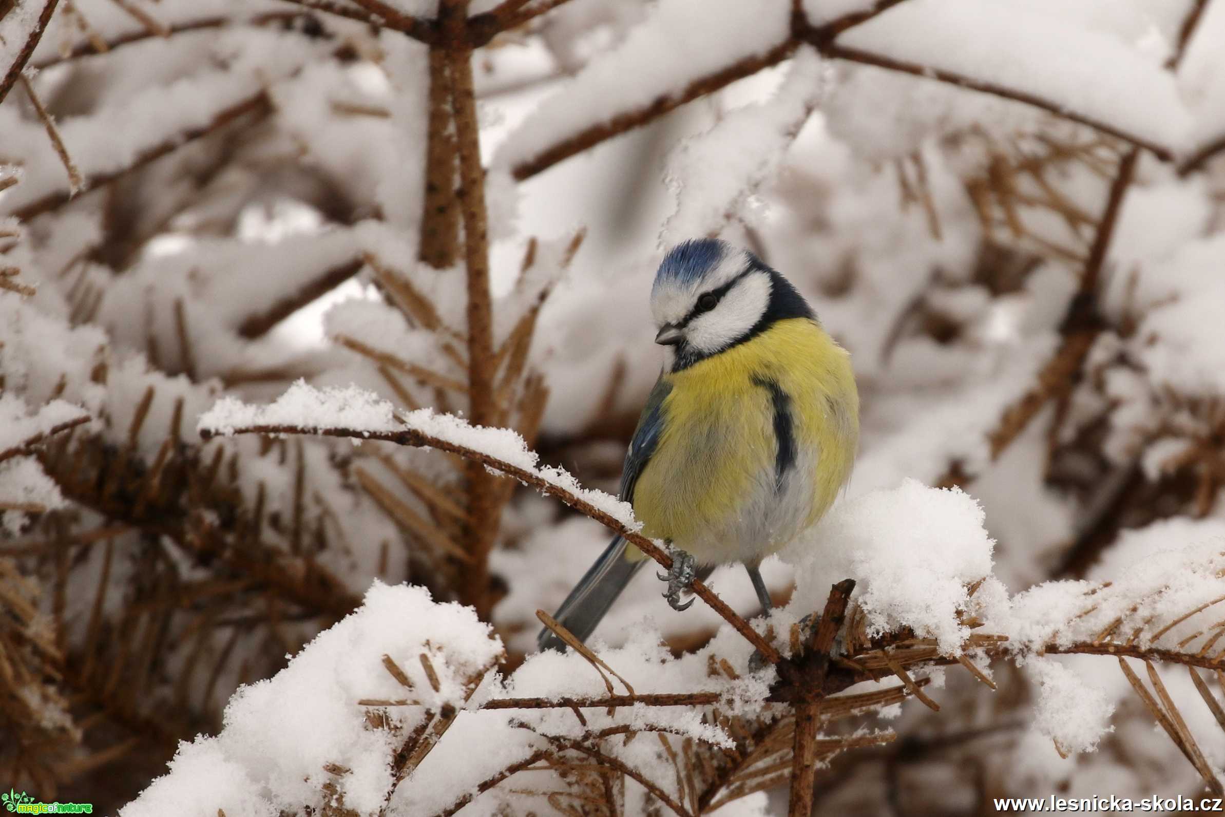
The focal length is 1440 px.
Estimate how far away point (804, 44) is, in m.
0.339
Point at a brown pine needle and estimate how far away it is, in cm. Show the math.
Location: (54, 138)
Opposite edges: (22, 74), (80, 191)
Size in the image = √((80 - 22)² + (191 - 74)²) = 131 px
Actual size ≈ 2.5 cm
Depth = focal length × actual size / size in the image = 1440 × 2.5 / 131 = 27.5 cm
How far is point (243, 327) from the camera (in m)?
0.396
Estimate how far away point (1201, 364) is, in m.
0.408
